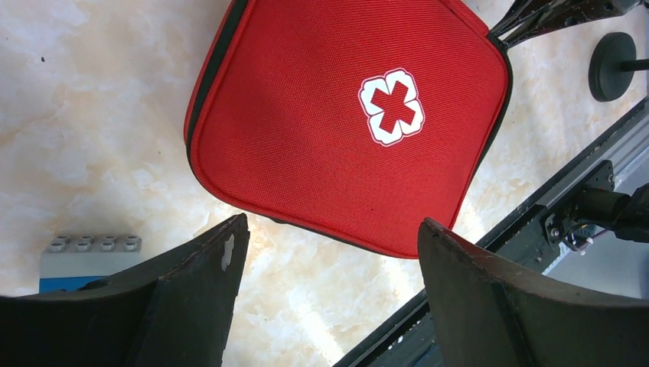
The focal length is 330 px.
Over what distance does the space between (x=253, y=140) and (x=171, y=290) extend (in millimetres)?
148

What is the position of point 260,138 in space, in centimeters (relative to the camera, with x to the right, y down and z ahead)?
(-4.6, -3.0, 21.8)

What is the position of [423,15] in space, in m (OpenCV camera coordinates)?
(0.075, -0.134, 0.262)

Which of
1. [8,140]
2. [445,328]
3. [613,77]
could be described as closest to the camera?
[445,328]

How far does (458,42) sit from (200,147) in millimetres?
230

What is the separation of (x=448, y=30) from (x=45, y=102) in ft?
1.06

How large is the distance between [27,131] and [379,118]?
0.865 feet

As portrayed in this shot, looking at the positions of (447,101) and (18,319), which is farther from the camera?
(447,101)

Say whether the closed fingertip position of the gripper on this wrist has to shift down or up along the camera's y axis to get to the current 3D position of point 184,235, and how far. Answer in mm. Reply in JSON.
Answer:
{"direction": "down", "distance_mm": 29}

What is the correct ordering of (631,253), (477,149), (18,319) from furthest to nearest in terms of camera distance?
(631,253) → (477,149) → (18,319)

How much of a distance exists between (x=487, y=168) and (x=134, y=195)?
0.44 m

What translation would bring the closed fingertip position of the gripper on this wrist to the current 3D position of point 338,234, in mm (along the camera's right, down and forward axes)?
(7, 20, 110)

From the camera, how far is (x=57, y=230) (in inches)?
10.40

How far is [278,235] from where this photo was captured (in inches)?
13.82

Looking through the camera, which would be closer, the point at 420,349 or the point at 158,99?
the point at 158,99

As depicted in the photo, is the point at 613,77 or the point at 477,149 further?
the point at 613,77

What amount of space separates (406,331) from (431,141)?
309 mm

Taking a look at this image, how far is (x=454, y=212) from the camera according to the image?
12.53 inches

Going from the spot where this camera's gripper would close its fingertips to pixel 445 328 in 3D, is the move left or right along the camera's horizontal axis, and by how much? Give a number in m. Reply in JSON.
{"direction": "right", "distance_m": 0.039}

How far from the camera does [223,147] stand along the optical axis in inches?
8.29

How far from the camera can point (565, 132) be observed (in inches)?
21.27

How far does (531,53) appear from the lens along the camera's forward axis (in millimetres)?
467

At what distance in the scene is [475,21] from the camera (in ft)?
0.97

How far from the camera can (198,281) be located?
95mm

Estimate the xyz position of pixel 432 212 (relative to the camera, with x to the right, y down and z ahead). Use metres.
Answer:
(0.093, 0.027, 0.301)

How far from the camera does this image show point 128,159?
0.907 feet

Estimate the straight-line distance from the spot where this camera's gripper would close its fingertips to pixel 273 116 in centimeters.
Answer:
10.2
